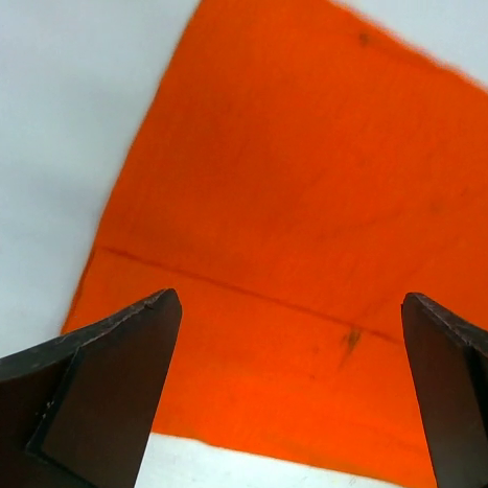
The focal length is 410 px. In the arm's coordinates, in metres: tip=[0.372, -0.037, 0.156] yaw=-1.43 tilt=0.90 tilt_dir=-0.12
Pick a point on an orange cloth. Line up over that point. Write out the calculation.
Orange cloth: at (317, 172)
Going straight down, the gripper lands at: (235, 274)
Offset right in the image: about 0.058 m
Offset up in the image: about 0.072 m
Image right, in the arm's axes = (cos(yaw), sin(yaw)) = (cos(-1.43), sin(-1.43)) = (0.140, -0.990)
Image up, in the arm's axes = (-sin(yaw), cos(yaw)) = (0.990, 0.140)
Move = offset right * image right + offset up * image up = 0.058 * (0.140, -0.990) + 0.072 * (0.990, 0.140) = (0.079, -0.047) m
New position = tip + move = (0.372, -0.037) + (0.079, -0.047) = (0.451, -0.084) m
Length of the move = sqrt(0.079^2 + (-0.047)^2) = 0.092 m
Lined up before moving (within 0.02 m)? 0.092 >= 0.02, so no
